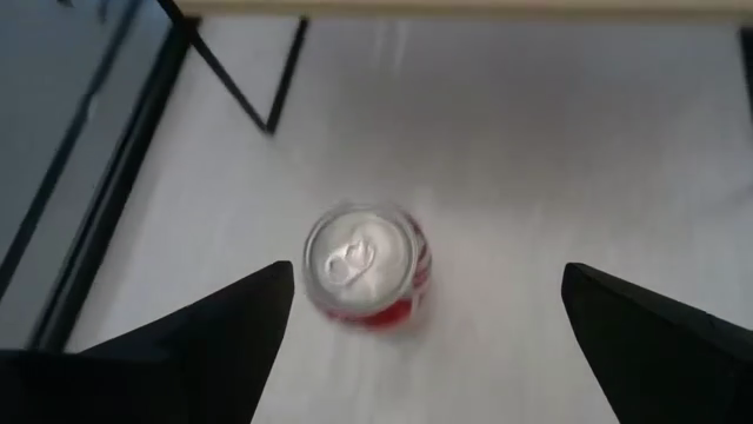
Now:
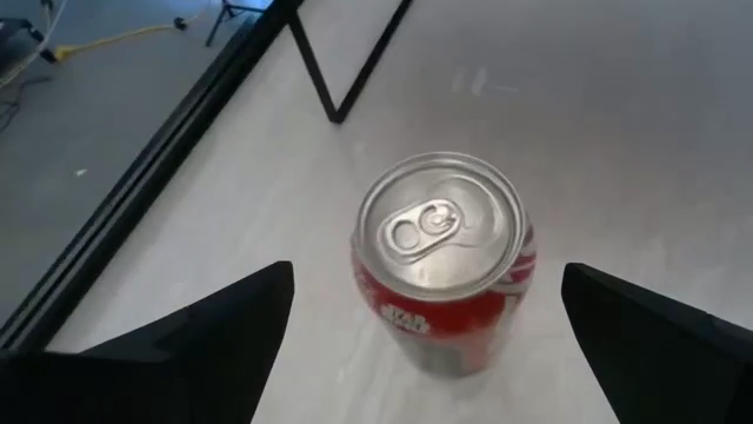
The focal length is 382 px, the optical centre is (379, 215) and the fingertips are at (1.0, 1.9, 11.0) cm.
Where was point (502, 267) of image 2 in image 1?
[406, 281]
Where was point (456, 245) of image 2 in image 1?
[374, 271]
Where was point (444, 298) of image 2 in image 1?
[372, 309]
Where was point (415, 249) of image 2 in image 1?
[347, 278]
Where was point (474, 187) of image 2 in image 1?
[381, 227]
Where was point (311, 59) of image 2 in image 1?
[224, 76]
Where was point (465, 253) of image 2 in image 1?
[381, 276]
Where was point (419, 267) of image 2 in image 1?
[352, 290]
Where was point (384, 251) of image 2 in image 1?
[325, 282]
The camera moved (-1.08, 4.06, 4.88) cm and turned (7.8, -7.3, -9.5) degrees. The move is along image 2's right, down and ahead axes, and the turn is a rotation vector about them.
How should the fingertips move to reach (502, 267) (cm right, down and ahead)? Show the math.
Match in image 1: (406, 281)
Lens distortion: small
With the camera's turn undone = (406, 281) rotated by (-7.8, 7.3, 9.5) degrees = (441, 345)
Disparity in y = 345 - 267 = 78 px
Pixels from centre = 345 - 215 = 130 px
Depth = (focal length × move down - pixels from centre × move ahead) / disparity = (382 × 4.06 - 130 × 4.88) / 78 = (1550.92 - 634.4) / 78 = 916.52 / 78 = 11.8 cm
Right of the camera = (x - centre x) × depth / focal length = (502 - 379) × 11.8 / 382 = 3.8 cm
Down from the camera = (y - centre y) × depth / focal length = (267 - 215) × 11.8 / 382 = 1.6 cm
From the fingertips = (right, down, depth) - fingertips = (3.8, 1.6, 11.8) - (1.0, 1.9, 11.0) = (2.8, -0.3, 0.8) cm
Would closing now pinch that exact spot? maybe
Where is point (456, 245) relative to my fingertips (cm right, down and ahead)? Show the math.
Match in image 1: (374, 271)
Lens distortion: small
With the camera's turn undone = (374, 271) rotated by (-7.8, 7.3, 9.5) degrees = (409, 328)
Disparity in y = 328 - 245 = 83 px
Pixels from centre = 328 - 215 = 113 px
Depth = (focal length × move down - pixels from centre × move ahead) / disparity = (382 × 4.06 - 113 × 4.88) / 83 = (1550.92 - 551.44) / 83 = 999.48 / 83 = 12.0 cm
Right of the camera = (x - centre x) × depth / focal length = (456 - 379) × 12.0 / 382 = 2.4 cm
Down from the camera = (y - centre y) × depth / focal length = (245 - 215) × 12.0 / 382 = 0.9 cm
From the fingertips = (right, down, depth) - fingertips = (2.4, 0.9, 12.0) - (1.0, 1.9, 11.0) = (1.4, -1.0, 1.0) cm
Would closing now pinch that exact spot? maybe
